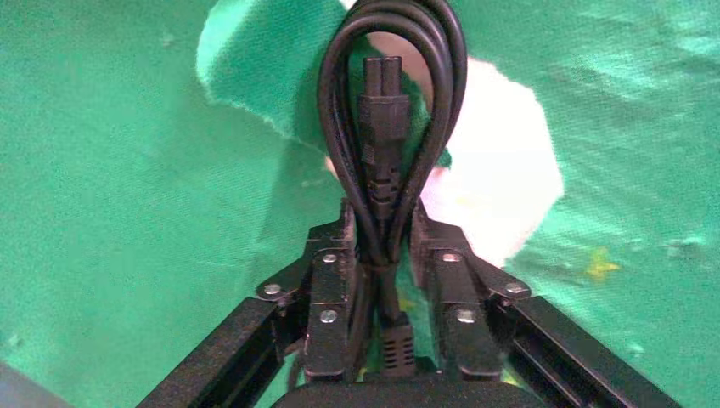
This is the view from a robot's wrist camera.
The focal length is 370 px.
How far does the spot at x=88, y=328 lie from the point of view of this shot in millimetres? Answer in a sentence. Looking through the camera, the spot at x=88, y=328 is about 288 millimeters away.
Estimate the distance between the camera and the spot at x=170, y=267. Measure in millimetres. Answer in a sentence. The estimated depth of the spot at x=170, y=267 from the camera is 235 millimeters.
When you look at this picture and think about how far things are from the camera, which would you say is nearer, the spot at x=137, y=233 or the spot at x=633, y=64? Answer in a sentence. Between the spot at x=137, y=233 and the spot at x=633, y=64, the one that comes first in depth is the spot at x=633, y=64.
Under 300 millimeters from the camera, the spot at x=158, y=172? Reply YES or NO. YES
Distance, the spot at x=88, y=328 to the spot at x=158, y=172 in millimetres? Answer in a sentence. The spot at x=88, y=328 and the spot at x=158, y=172 are 174 millimeters apart.
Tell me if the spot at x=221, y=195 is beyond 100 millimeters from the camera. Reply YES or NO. YES
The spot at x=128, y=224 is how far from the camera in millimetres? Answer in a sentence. Along the camera's viewing axis, the spot at x=128, y=224 is 228 millimeters out.
